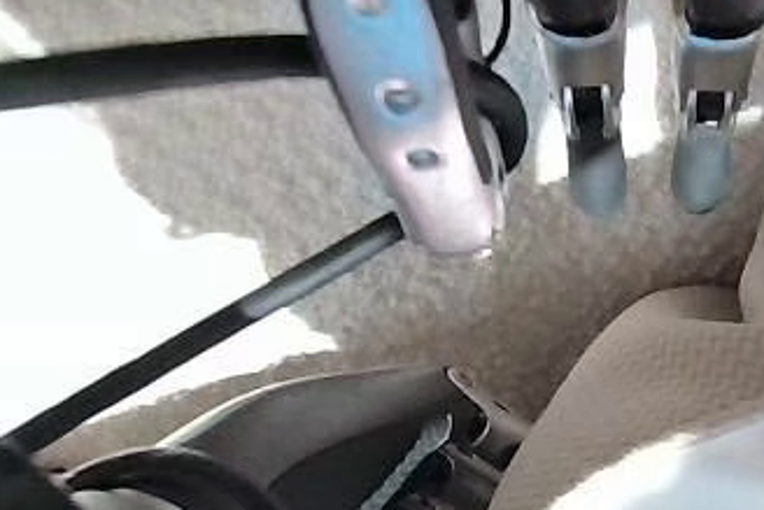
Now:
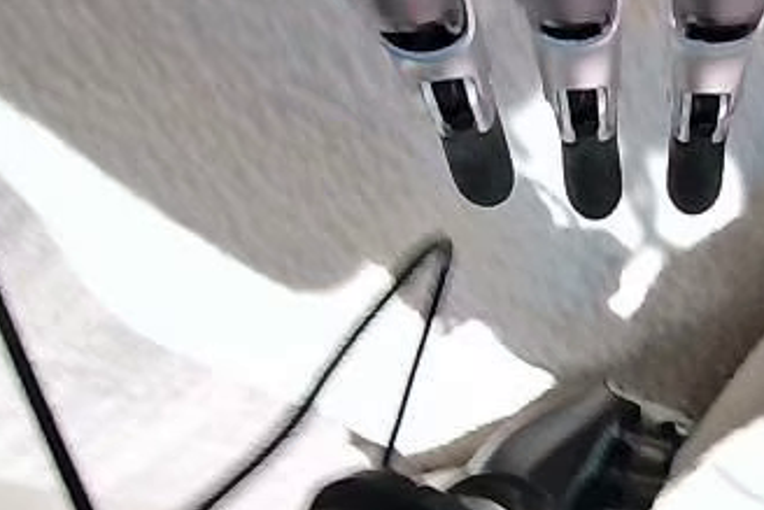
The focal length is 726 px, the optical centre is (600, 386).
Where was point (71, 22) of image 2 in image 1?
out of view
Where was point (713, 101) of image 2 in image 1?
on the gripper
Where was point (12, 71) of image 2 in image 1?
out of view
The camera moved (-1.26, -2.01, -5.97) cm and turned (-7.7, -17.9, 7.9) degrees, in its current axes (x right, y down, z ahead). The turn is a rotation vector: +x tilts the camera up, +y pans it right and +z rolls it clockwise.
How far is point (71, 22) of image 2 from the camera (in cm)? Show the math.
Match in image 1: out of view, so can't triangulate
Depth ~ 24.9 cm
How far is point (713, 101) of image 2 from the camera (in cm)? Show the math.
Match in image 1: it moves with the camera, so can't triangulate
Depth ~ 16.5 cm
